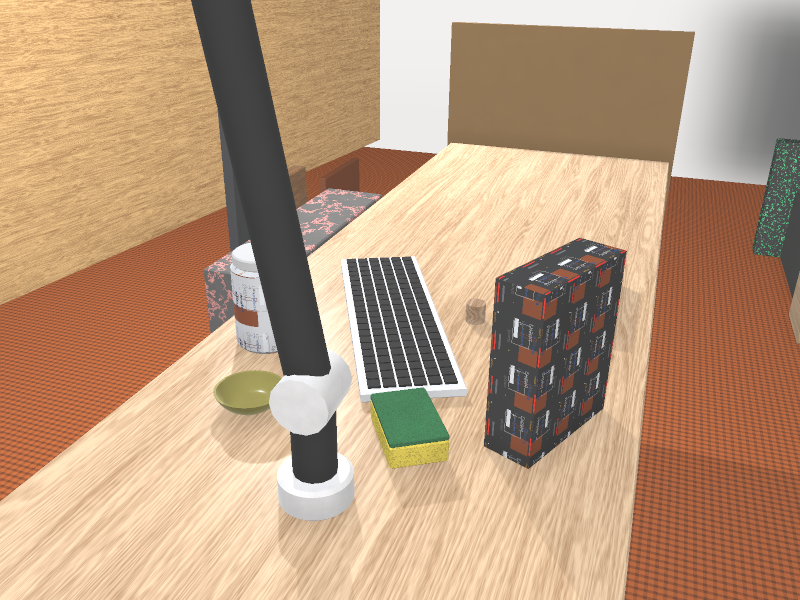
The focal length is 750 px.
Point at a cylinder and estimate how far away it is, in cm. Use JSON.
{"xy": [475, 311], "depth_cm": 108.7}
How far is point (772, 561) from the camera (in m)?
1.88
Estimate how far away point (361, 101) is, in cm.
560.8
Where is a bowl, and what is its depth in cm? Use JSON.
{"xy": [246, 391], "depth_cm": 91.5}
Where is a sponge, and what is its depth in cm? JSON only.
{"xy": [409, 428], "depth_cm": 80.0}
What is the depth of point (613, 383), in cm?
95.2
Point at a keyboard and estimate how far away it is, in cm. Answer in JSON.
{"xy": [397, 330], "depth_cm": 104.1}
